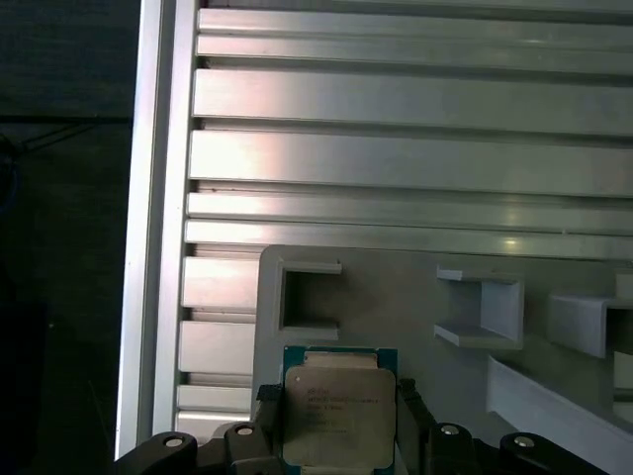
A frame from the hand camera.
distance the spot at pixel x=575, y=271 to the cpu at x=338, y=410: 181 millimeters
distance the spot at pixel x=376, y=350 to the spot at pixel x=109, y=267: 1102 millimeters
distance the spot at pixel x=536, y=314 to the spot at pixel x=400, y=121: 145 millimeters
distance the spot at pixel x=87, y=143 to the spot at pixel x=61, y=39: 329 millimeters
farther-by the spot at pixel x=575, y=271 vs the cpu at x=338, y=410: 89 millimeters
